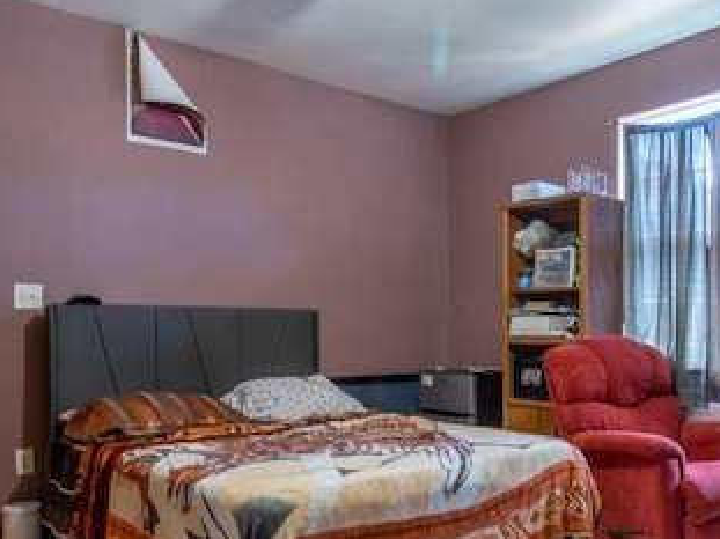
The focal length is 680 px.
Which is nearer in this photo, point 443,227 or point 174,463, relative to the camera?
point 174,463

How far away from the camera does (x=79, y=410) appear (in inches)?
126

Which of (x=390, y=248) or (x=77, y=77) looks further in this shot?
(x=390, y=248)

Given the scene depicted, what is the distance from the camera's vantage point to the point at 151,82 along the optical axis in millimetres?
3859

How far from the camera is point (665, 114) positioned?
12.8ft

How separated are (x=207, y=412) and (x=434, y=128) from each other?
2.95 meters

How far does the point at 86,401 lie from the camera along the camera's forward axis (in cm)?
344

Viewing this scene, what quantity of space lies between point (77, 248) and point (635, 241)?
10.0 feet

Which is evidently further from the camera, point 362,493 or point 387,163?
point 387,163

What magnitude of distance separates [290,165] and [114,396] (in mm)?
1822

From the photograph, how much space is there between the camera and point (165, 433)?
9.72ft

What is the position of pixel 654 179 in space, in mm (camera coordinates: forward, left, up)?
(3831, -1688, 509)

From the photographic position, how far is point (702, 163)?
3634 mm

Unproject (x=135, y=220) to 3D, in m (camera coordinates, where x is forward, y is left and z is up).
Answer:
(3.85, 1.20, 0.24)

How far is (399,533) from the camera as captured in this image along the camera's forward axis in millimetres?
2072

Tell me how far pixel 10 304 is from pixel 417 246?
269 cm

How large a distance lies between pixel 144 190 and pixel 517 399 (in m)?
2.45

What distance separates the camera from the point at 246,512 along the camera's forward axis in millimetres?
1848

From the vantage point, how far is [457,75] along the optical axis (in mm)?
4483

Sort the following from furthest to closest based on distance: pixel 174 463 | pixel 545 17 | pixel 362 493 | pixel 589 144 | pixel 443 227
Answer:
1. pixel 443 227
2. pixel 589 144
3. pixel 545 17
4. pixel 174 463
5. pixel 362 493

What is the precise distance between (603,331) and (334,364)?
1762mm

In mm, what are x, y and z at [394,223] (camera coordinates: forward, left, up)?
(4964, -265, 317)

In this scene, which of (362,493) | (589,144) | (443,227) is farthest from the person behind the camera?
(443,227)
